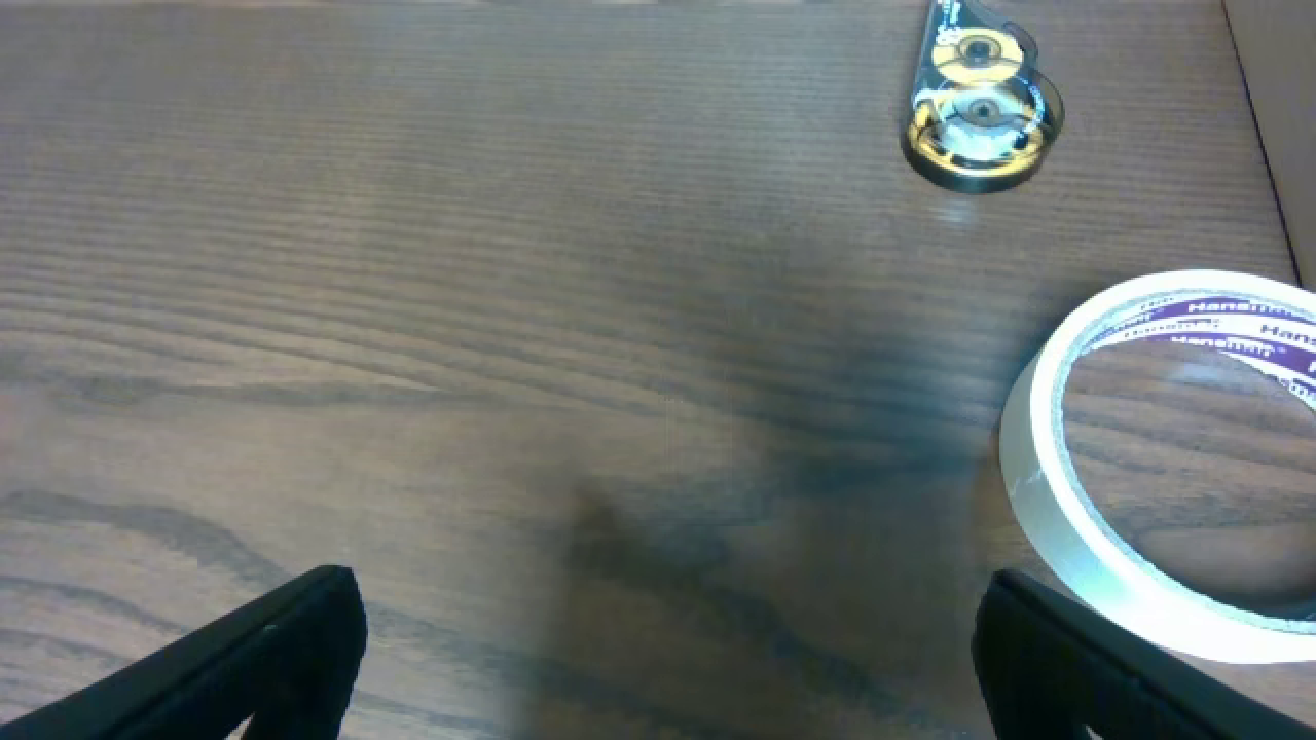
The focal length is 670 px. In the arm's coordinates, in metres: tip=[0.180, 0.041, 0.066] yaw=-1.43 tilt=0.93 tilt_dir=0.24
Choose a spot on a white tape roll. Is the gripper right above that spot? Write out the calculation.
White tape roll: at (1240, 315)
Spot straight below the gripper: (699, 648)
Error right in the image ≈ 0.141 m
Error up in the image ≈ 0.076 m
Image right, in the arm's axes = (cos(yaw), sin(yaw)) = (cos(-1.43), sin(-1.43)) = (0.140, -0.990)
Image up, in the arm's axes = (-sin(yaw), cos(yaw)) = (0.990, 0.140)
Move = error right × image right + error up × image up = 0.141 × (0.140, -0.990) + 0.076 × (0.990, 0.140) = (0.095, -0.129) m
New position = tip + move = (0.180, 0.041) + (0.095, -0.129) = (0.275, -0.088) m
Distance to move = √(0.095² + (-0.129)²) = 0.160 m
Lined up (within 0.02 m)? 0.160 ≥ 0.02, so no
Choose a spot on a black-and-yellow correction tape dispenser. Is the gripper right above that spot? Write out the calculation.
Black-and-yellow correction tape dispenser: at (983, 101)
Spot straight below the gripper: (699, 648)
Error right in the image ≈ 0.096 m
Error up in the image ≈ 0.161 m
Image right, in the arm's axes = (cos(yaw), sin(yaw)) = (cos(-1.43), sin(-1.43)) = (0.140, -0.990)
Image up, in the arm's axes = (-sin(yaw), cos(yaw)) = (0.990, 0.140)
Move = error right × image right + error up × image up = 0.096 × (0.140, -0.990) + 0.161 × (0.990, 0.140) = (0.173, -0.072) m
New position = tip + move = (0.180, 0.041) + (0.173, -0.072) = (0.353, -0.031) m
Distance to move = √(0.173² + (-0.072)²) = 0.187 m
Lined up (within 0.02 m)? 0.187 ≥ 0.02, so no
